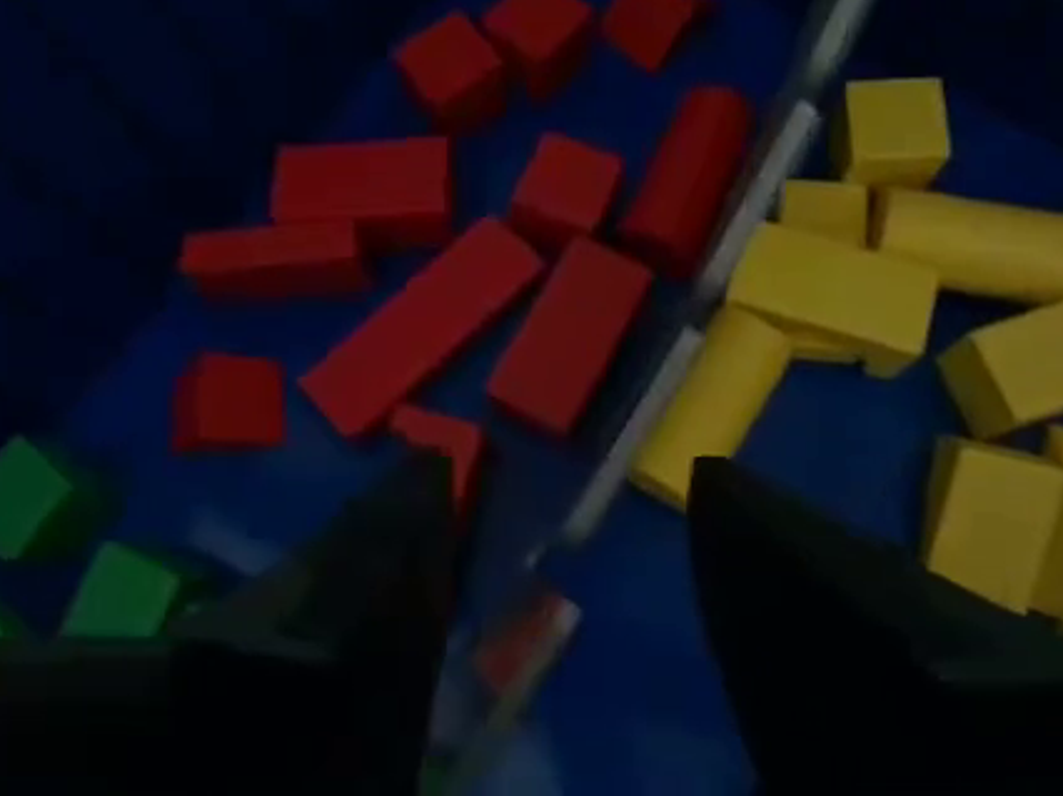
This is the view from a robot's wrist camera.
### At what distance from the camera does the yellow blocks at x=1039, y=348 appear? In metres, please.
0.235

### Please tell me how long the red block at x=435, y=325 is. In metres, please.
0.090

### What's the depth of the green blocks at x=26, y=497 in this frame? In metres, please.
0.262

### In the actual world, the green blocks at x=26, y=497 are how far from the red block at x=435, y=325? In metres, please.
0.145

